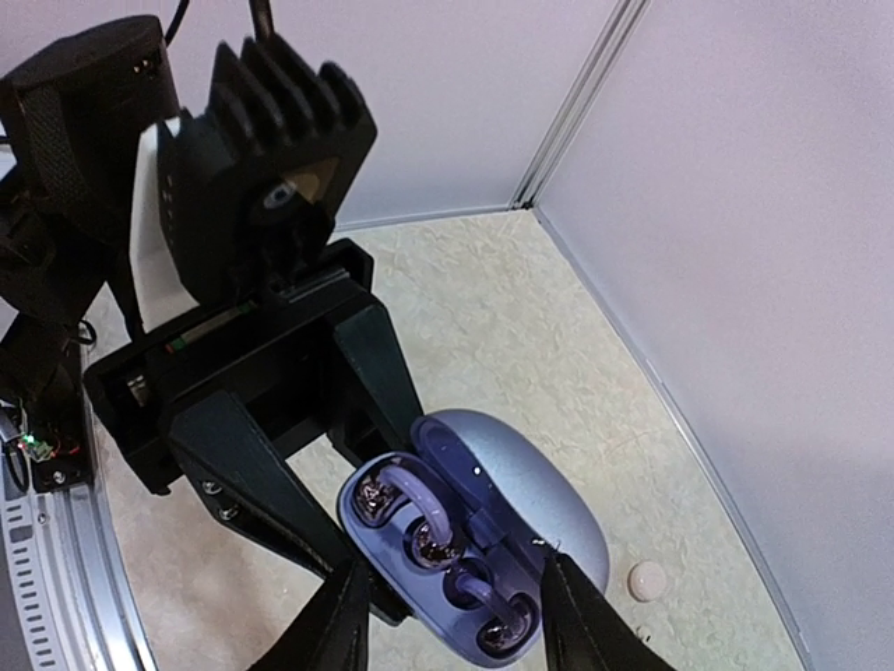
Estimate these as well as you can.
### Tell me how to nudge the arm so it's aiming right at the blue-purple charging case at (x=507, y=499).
1.1 centimetres right / 1.5 centimetres up

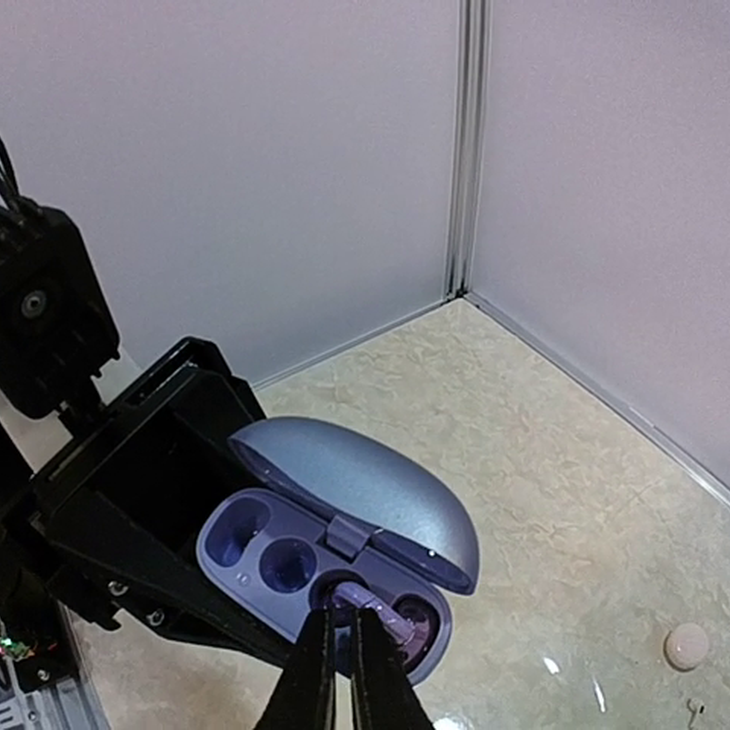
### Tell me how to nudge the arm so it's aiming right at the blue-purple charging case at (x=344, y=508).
0.1 centimetres right / 2.4 centimetres up

